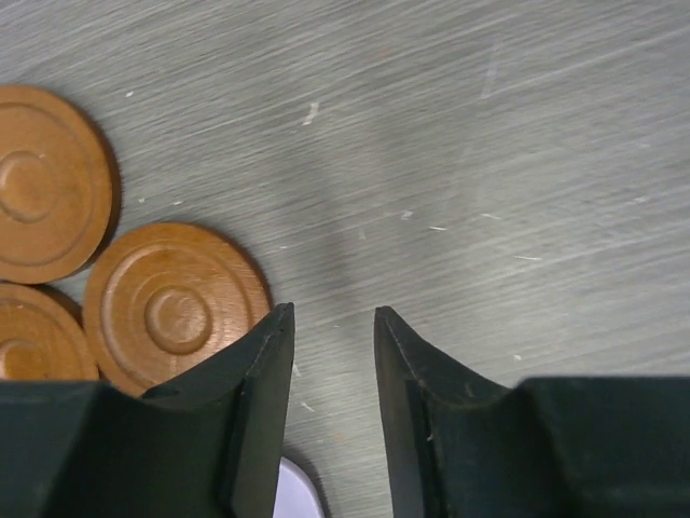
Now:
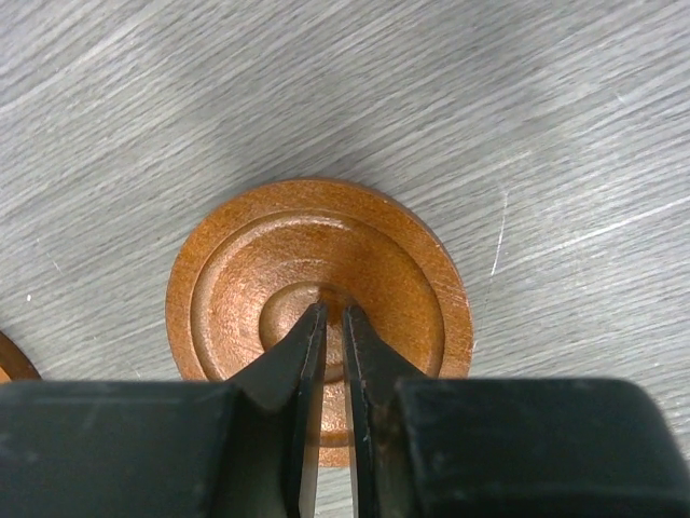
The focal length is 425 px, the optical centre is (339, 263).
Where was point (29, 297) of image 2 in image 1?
[130, 93]
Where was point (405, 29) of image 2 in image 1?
out of view
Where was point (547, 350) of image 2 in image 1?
[515, 158]
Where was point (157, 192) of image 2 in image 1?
[257, 18]
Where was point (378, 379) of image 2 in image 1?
on the gripper
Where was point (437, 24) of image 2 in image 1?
out of view
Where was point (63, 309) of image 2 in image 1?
[156, 105]
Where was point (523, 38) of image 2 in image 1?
out of view
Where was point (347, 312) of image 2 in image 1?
moved
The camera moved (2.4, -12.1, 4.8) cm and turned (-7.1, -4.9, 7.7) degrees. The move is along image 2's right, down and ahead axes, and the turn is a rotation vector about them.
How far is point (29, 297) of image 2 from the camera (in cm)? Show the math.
In image 1: (130, 93)
Lens distortion: small
Corrected for the turn = (130, 93) rotated by (7.1, 4.9, -7.7) degrees = (139, 65)
Parallax in y = 65 - 297 = -232 px
Pixels from centre = 65 - 263 = -198 px
Depth = (focal length * move down - pixels from centre * move ahead) / parallax = (425 * (-12.1) - (-198) * 4.8) / (-232) = (-5142.5 - (-950.4)) / (-232) = -4192.1 / (-232) = 18.1 cm
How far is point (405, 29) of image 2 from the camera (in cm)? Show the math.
In image 1: out of view, so can't triangulate
Depth ≈ 12.7 cm
